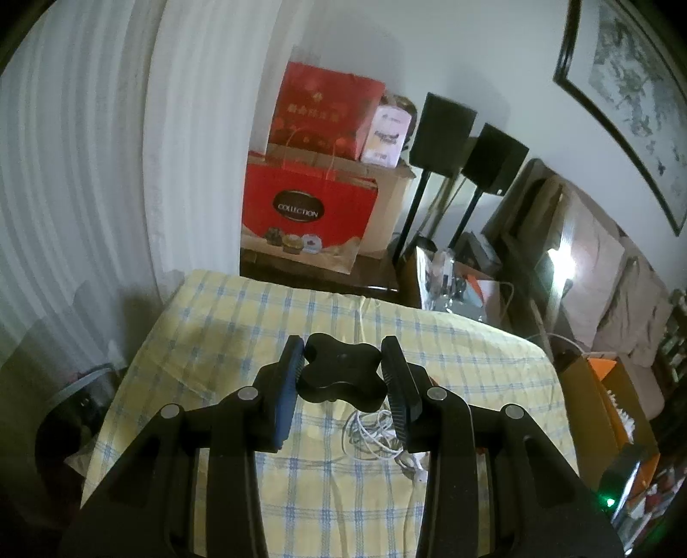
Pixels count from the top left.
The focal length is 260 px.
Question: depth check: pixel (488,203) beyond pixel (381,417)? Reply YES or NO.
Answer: YES

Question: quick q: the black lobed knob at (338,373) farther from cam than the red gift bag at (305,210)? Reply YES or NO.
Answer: NO

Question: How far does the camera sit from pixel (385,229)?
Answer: roughly 27.8 inches

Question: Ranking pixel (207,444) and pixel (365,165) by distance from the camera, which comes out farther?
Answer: pixel (365,165)

